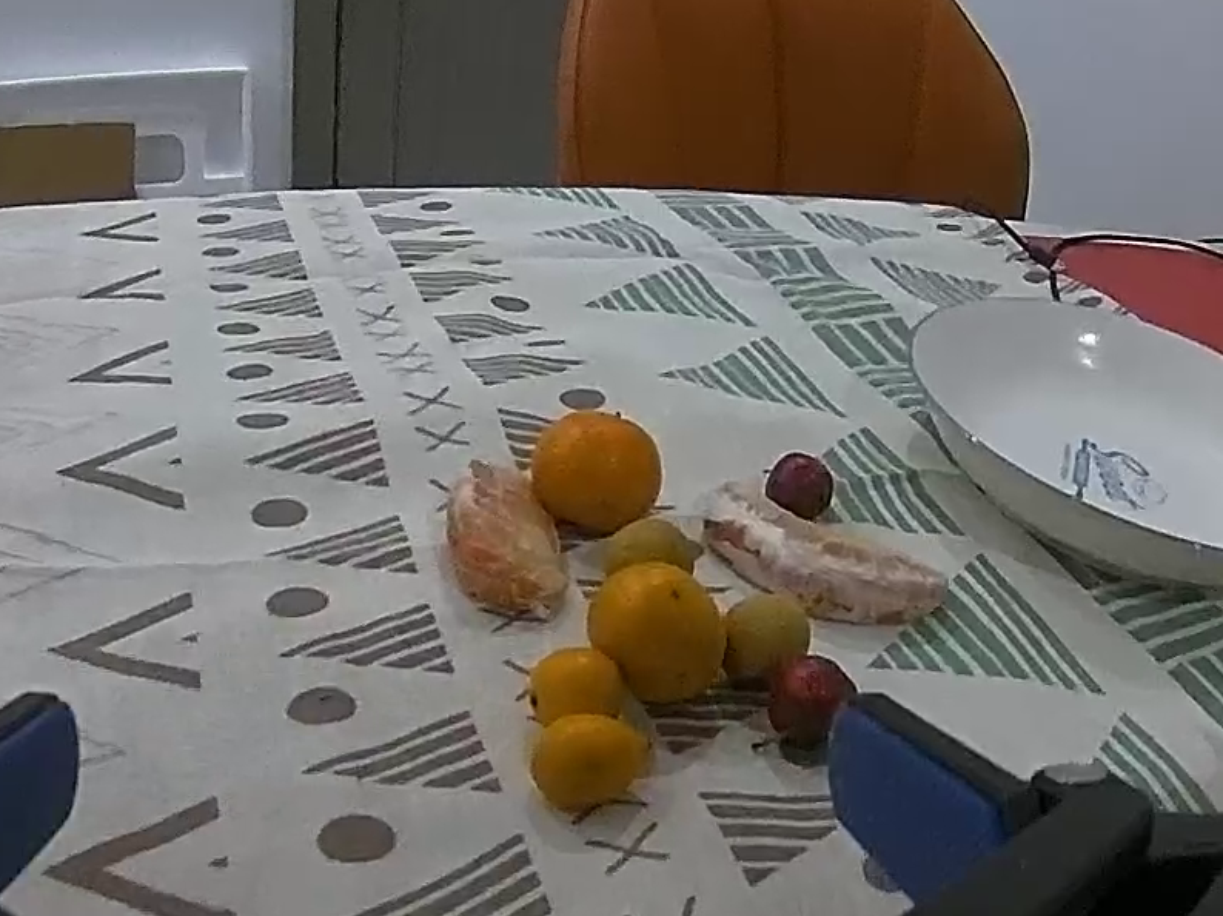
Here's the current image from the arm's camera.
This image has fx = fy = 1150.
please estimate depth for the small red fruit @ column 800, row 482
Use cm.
38.0 cm.
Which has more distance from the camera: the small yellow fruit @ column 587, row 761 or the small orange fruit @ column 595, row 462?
The small orange fruit.
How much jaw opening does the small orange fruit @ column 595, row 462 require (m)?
0.043 m.
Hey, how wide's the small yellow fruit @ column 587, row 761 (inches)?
1.1 in.
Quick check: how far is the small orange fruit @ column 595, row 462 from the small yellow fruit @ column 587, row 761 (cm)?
11.8 cm.
